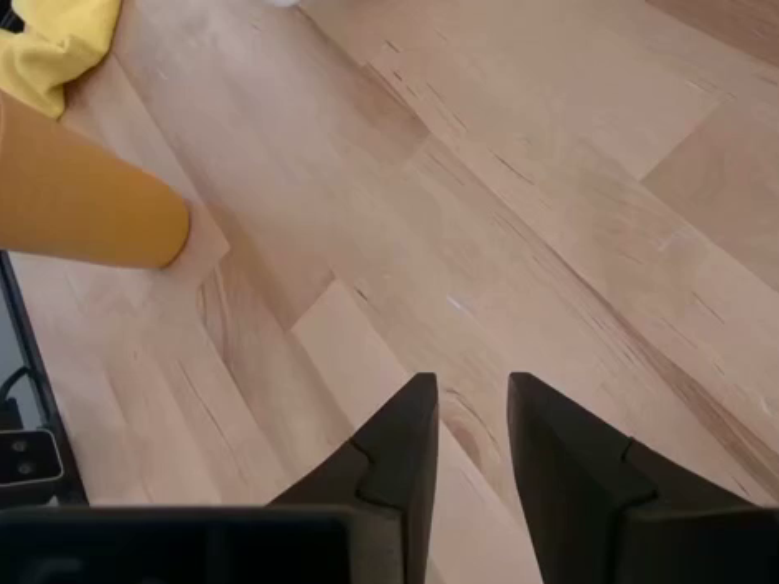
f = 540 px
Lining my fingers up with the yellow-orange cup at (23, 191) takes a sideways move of 21.7 cm left.
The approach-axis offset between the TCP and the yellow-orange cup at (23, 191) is 17.6 cm.
